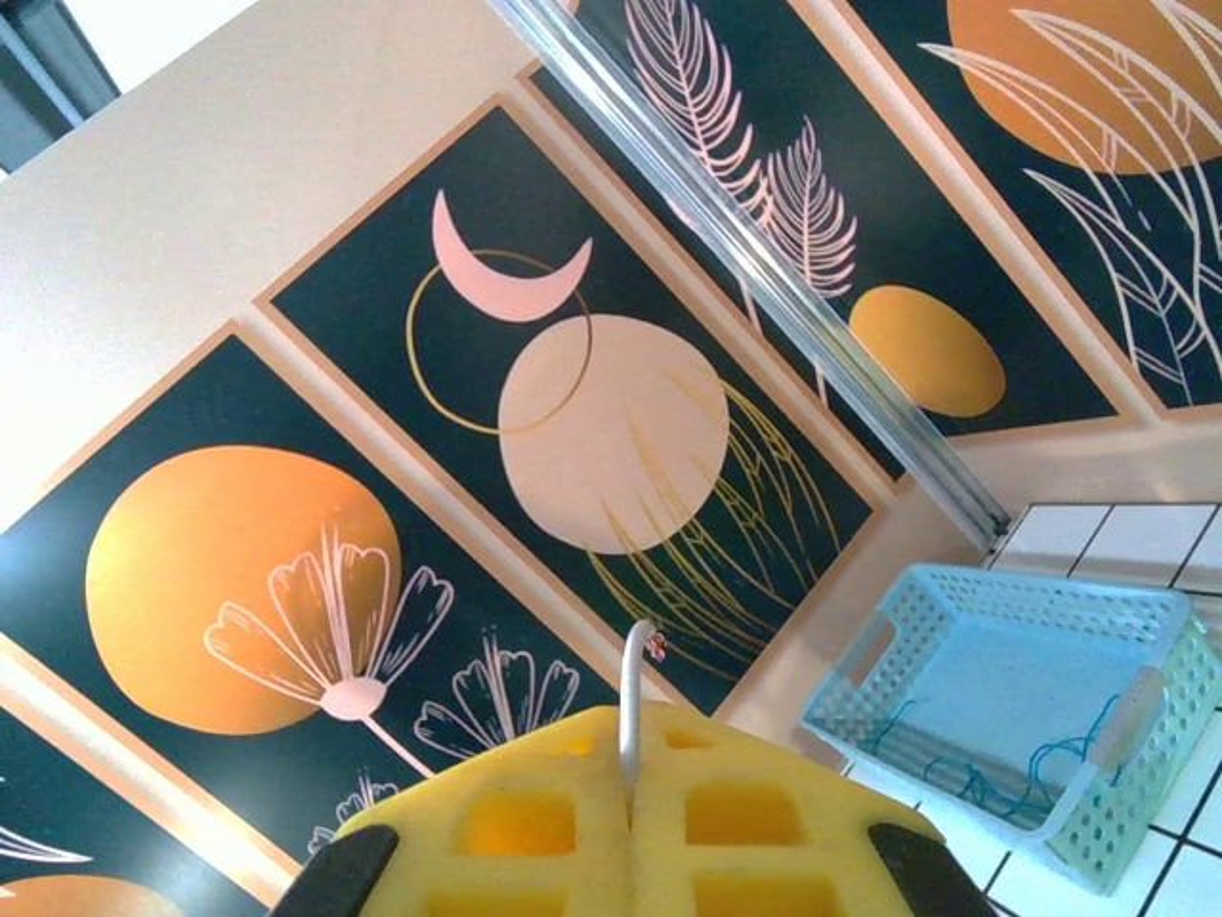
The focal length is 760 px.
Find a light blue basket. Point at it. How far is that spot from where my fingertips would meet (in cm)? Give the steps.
Where the fingertips would meet: pixel (627, 744), depth ≈ 9.3 cm
Light blue basket: pixel (974, 673), depth ≈ 71.8 cm
Forward = object depth − fingertip depth = 71.8 − 9.3 = 62.5 cm
Right of the fingertips ≈ 34.7 cm
Down from the fingertips ≈ 16.4 cm
Distance = √(forward² + right² + down²) = √(62.5² + 34.7² + 16.4²) = 73.3 cm
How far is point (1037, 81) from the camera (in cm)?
49.7
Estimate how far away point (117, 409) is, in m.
0.649
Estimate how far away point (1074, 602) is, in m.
0.618
